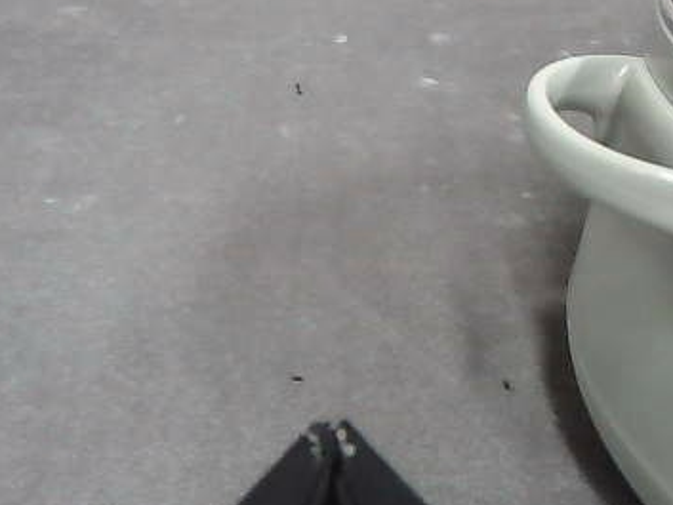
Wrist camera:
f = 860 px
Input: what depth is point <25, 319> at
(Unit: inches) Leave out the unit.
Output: 12.7
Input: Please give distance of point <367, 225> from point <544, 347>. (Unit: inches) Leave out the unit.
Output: 4.0
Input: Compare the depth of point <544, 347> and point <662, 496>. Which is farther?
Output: point <544, 347>
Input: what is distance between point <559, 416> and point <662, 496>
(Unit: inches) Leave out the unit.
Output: 2.7
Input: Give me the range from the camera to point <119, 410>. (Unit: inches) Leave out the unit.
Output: 11.2
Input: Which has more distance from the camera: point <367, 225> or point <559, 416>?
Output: point <367, 225>
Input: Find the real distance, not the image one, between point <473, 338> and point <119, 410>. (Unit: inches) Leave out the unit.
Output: 5.1
